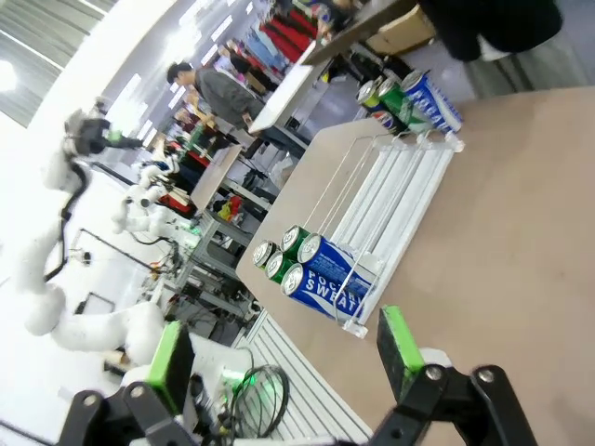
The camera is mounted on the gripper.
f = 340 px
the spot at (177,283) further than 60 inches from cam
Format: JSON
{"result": true}

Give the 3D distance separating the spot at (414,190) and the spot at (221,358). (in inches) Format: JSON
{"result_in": 29.2}

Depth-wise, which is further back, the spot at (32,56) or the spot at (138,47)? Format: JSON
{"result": "spot at (138,47)"}

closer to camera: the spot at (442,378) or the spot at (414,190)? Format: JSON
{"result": "spot at (442,378)"}

